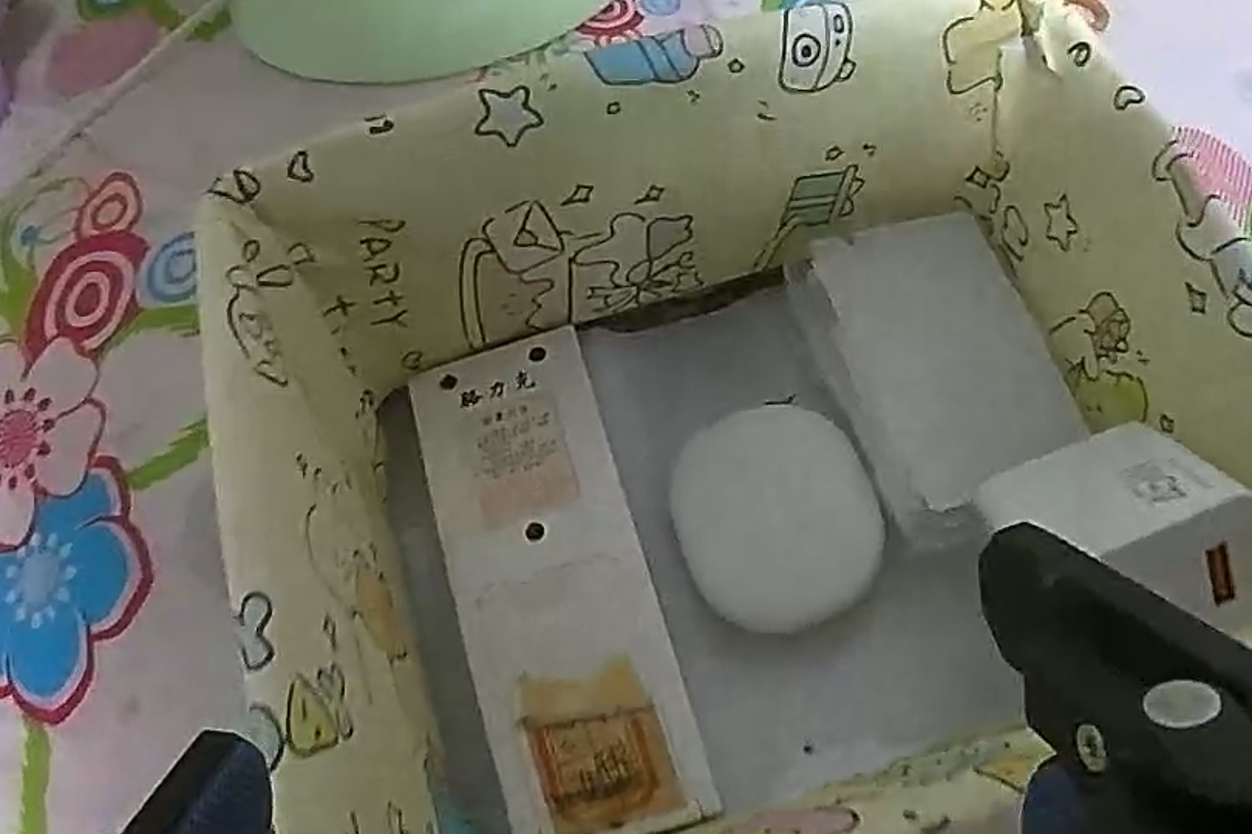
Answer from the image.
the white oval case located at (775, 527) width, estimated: 4.8 centimeters
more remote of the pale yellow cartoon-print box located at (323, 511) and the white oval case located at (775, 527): The white oval case
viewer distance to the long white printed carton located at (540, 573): 21.1 centimeters
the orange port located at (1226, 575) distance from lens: 14.5 centimeters
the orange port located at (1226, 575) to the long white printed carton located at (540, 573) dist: 14.3 centimeters
